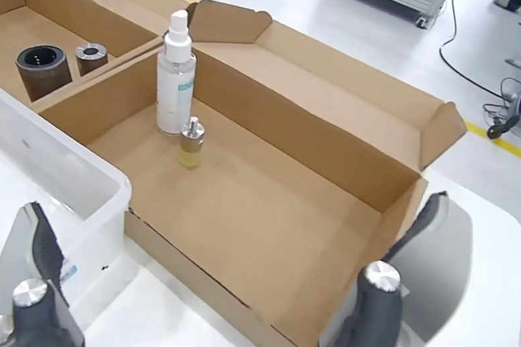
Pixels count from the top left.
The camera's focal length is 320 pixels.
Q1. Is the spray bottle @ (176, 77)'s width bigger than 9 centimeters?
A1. Nope

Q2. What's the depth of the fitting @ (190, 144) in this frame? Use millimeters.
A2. 338 millimeters

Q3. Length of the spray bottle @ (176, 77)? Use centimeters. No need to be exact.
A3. 14 centimeters

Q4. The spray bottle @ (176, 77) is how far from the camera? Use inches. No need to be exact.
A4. 13 inches

